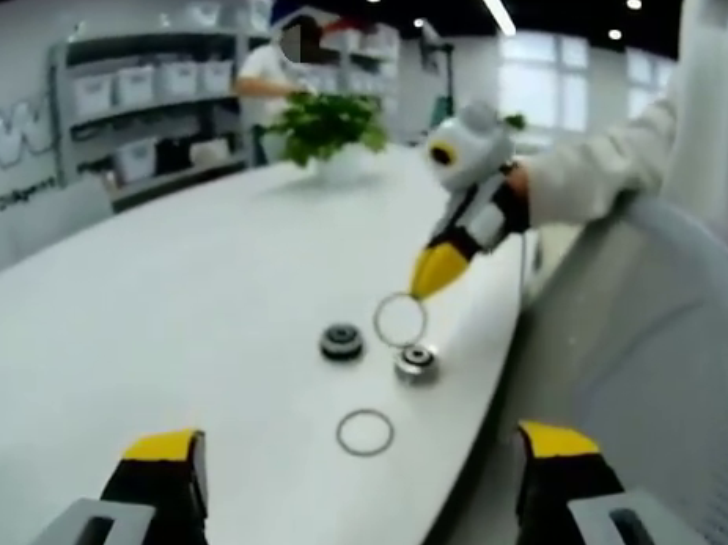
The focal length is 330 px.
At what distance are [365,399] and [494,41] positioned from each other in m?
5.764

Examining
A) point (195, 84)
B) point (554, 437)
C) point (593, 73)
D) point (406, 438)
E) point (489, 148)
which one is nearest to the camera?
point (554, 437)

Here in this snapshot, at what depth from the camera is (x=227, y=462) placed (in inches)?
8.18

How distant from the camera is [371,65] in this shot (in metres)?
3.821

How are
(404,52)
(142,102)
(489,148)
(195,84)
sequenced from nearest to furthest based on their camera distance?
(489,148), (142,102), (195,84), (404,52)

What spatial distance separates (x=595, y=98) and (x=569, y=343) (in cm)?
540.1

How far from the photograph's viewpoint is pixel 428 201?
81.4 cm

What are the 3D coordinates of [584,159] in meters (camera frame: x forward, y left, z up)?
(0.276, -0.228, 0.117)

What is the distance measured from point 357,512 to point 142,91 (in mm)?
2455

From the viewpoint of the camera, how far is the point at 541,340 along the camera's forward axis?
0.309 meters

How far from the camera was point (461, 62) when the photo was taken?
4486 millimetres

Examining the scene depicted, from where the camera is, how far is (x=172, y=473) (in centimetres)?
7.1

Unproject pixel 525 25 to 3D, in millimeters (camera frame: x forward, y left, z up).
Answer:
(3682, -2554, 3841)

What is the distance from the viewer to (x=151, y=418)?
23.6cm

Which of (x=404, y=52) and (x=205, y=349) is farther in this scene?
(x=404, y=52)

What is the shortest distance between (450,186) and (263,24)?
9.903 feet

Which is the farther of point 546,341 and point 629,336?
point 546,341

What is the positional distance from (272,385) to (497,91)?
216.65 inches

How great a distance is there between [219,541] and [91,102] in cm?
230.9

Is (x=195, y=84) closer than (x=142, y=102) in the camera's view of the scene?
No

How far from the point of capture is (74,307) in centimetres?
40.1

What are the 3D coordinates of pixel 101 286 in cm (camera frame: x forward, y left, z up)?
(46.4, 47.1, -2.3)

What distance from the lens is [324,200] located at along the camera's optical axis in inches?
33.40
